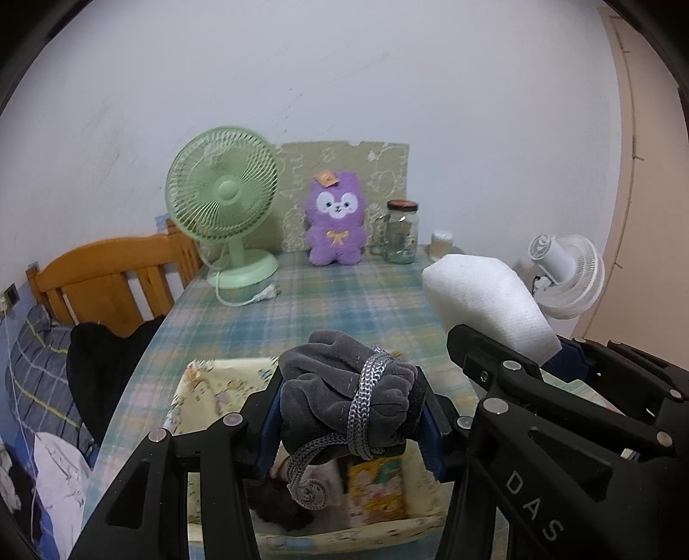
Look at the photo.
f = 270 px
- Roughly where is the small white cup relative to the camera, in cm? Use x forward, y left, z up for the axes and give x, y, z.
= (60.4, -22.9, 13.9)
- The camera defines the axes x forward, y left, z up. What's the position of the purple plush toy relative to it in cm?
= (56.9, 2.4, 16.9)
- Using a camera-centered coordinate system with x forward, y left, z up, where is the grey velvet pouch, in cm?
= (9.1, 0.2, -3.4)
